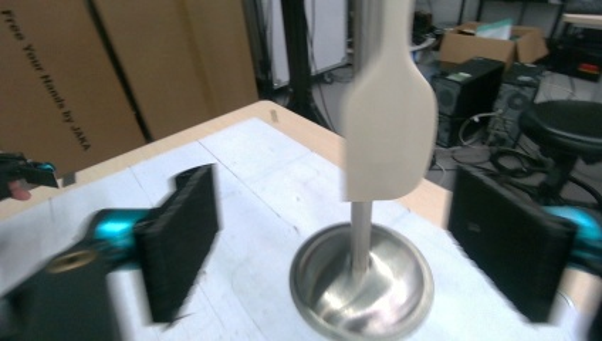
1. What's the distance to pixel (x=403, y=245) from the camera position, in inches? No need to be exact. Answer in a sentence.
The camera sees pixel (x=403, y=245) at a depth of 13 inches.
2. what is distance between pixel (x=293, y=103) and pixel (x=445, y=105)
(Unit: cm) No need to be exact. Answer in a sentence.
A straight line from pixel (x=293, y=103) to pixel (x=445, y=105) would be 74 centimeters long.
